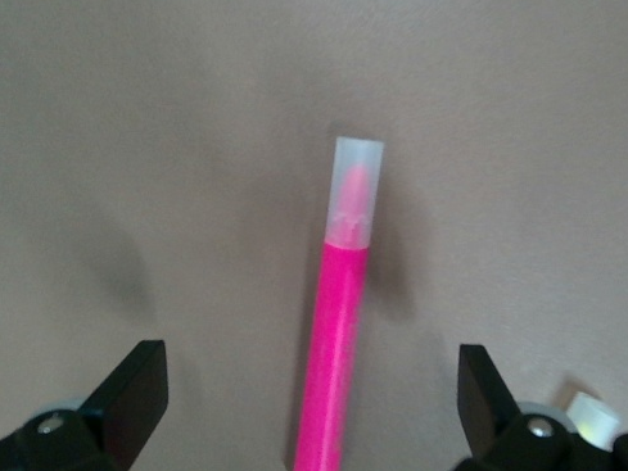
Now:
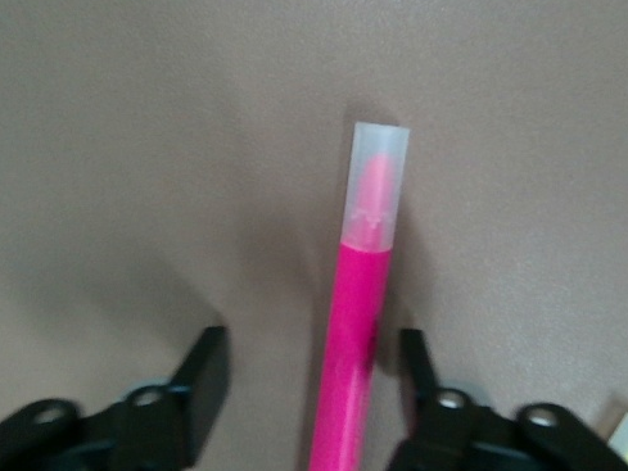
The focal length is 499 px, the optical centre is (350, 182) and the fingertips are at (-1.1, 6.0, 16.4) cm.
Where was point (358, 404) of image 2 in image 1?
[340, 385]
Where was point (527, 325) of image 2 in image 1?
[490, 313]
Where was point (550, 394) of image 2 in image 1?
[510, 375]
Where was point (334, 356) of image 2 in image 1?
[319, 339]
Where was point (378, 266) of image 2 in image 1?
[357, 261]
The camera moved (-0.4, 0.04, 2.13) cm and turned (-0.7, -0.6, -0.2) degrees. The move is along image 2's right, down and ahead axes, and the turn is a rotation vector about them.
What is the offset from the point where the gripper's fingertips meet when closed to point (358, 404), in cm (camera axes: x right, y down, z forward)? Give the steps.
Same point in image 1: (340, 385)
Lens distortion: small
With the camera's turn undone = (340, 385) rotated by (0.7, 0.6, 0.2) degrees = (345, 378)
Shift in y = 378 - 404 = -26 px
Pixels from centre = 378 - 182 = 196 px
Depth = (focal length * move down - pixels from centre * move ahead) / shift = (499 * 0.04 - 196 * 2.13) / (-26) = (19.96 - 417.48) / (-26) = -397.52 / (-26) = 15.3 cm
Right of the camera = (x - centre x) * depth / focal length = (358 - 350) * 15.3 / 499 = 0.2 cm
Down from the camera = (y - centre y) * depth / focal length = (404 - 182) * 15.3 / 499 = 6.8 cm
Offset = (right, down, depth) - fingertips = (0.2, 6.8, 15.3) - (-1.1, 6.0, 16.4) = (1.3, 0.8, -1.1) cm
Between the fingers? yes
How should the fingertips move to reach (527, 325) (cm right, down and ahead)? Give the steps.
Same point in image 1: (490, 313)
Lens distortion: small
With the camera's turn undone = (490, 313) rotated by (0.7, 0.6, 0.2) degrees = (495, 307)
Shift in x = 495 - 527 = -32 px
Pixels from centre = 495 - 350 = 145 px
Depth = (focal length * move right - pixels from centre * move ahead) / shift = (499 * (-0.4) - 145 * 2.13) / (-32) = (-199.6 - 308.85) / (-32) = -508.45 / (-32) = 15.9 cm
Right of the camera = (x - centre x) * depth / focal length = (527 - 350) * 15.9 / 499 = 5.6 cm
Down from the camera = (y - centre y) * depth / focal length = (325 - 182) * 15.9 / 499 = 4.6 cm
Offset = (right, down, depth) - fingertips = (5.6, 4.6, 15.9) - (-1.1, 6.0, 16.4) = (6.7, -1.4, -0.5) cm
Between the fingers? no
